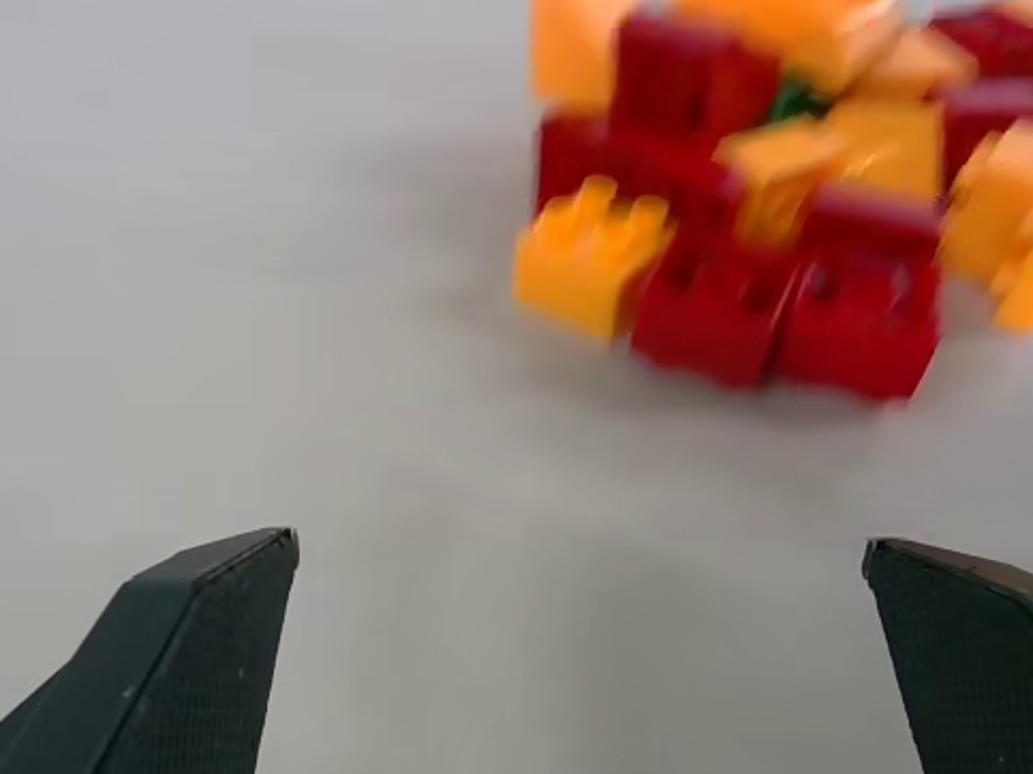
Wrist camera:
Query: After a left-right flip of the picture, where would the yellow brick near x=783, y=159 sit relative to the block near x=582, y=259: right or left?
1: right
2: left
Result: 2
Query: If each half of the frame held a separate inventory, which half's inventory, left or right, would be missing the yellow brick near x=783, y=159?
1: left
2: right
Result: 1
